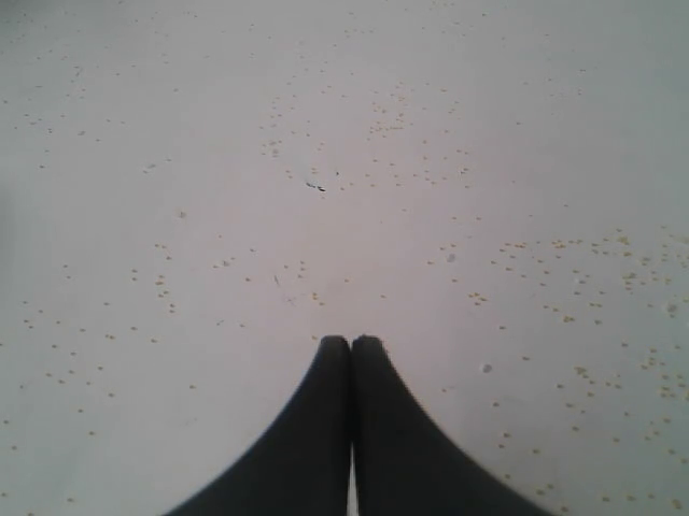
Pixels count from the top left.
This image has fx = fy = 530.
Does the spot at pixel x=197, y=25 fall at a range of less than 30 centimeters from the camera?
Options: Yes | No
No
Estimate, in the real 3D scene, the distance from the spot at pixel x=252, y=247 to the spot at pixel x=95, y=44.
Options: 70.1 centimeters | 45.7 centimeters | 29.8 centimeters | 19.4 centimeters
29.8 centimeters
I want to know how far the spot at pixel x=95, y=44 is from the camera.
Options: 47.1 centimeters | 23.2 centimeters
47.1 centimeters
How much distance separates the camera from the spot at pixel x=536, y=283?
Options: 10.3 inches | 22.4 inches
10.3 inches
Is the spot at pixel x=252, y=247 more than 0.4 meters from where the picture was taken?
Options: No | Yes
No
